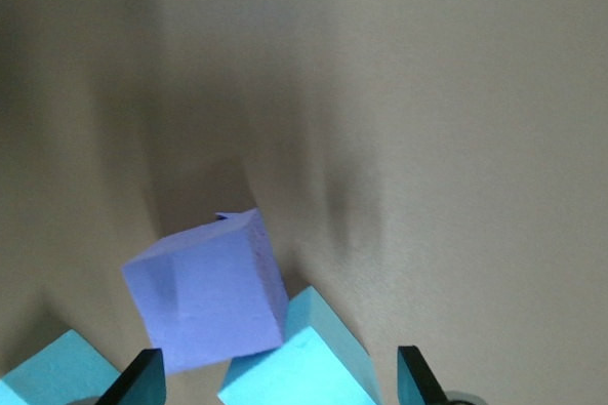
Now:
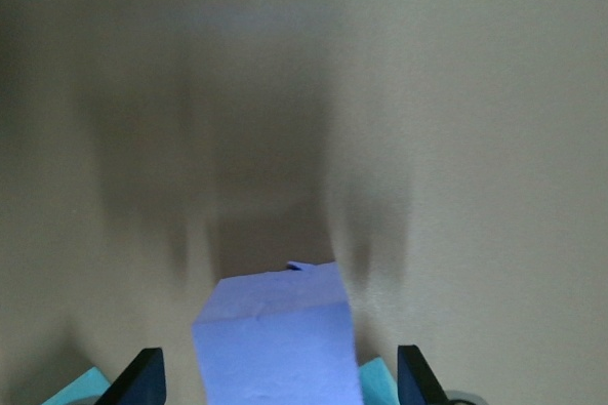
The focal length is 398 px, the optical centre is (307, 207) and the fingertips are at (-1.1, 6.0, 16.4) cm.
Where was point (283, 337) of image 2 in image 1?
[197, 265]
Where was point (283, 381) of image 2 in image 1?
[204, 303]
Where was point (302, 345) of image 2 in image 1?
[213, 269]
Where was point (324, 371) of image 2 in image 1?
[235, 289]
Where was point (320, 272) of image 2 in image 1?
[240, 216]
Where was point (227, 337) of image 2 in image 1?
[151, 272]
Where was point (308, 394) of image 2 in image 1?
[226, 310]
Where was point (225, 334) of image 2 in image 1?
[149, 270]
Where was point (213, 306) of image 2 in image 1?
[144, 252]
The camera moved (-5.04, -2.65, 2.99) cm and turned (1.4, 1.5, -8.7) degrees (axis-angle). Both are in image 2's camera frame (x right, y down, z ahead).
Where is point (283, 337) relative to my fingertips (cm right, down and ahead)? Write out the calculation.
Same point in image 1: (197, 265)
Lens distortion: small
With the camera's turn undone = (197, 265) rotated by (-1.4, -1.5, 8.7) degrees = (177, 257)
Shift in x = 177 - 283 = -106 px
Pixels from centre = 177 - 307 = -130 px
Depth = (focal length · move right - pixels from centre · move ahead) / shift = (398 · (-5.04) - (-130) · 2.99) / (-106) = (-2005.92 - (-388.7)) / (-106) = -1617.22 / (-106) = 15.3 cm
Right of the camera = (x - centre x) · depth / focal length = (283 - 307) · 15.3 / 398 = -0.9 cm
Down from the camera = (y - centre y) · depth / focal length = (337 - 207) · 15.3 / 398 = 5.0 cm
From the fingertips = (right, down, depth) - fingertips = (-0.9, 5.0, 15.3) - (-1.1, 6.0, 16.4) = (0.2, -1.0, -1.1) cm
Would closing now pinch that exact spot? maybe
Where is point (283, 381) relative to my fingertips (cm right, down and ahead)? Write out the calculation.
Same point in image 1: (204, 303)
Lens distortion: small
With the camera's turn undone = (204, 303) rotated by (-1.4, -1.5, 8.7) degrees = (178, 296)
Shift in x = 178 - 283 = -105 px
Pixels from centre = 178 - 307 = -129 px
Depth = (focal length · move right - pixels from centre · move ahead) / shift = (398 · (-5.04) - (-129) · 2.99) / (-105) = (-2005.92 - (-385.71)) / (-105) = -1620.21 / (-105) = 15.4 cm
Right of the camera = (x - centre x) · depth / focal length = (283 - 307) · 15.4 / 398 = -0.9 cm
Down from the camera = (y - centre y) · depth / focal length = (381 - 207) · 15.4 / 398 = 6.7 cm
From the fingertips = (right, down, depth) - fingertips = (-0.9, 6.7, 15.4) - (-1.1, 6.0, 16.4) = (0.2, 0.7, -1.0) cm
Would closing now pinch that exact spot? yes
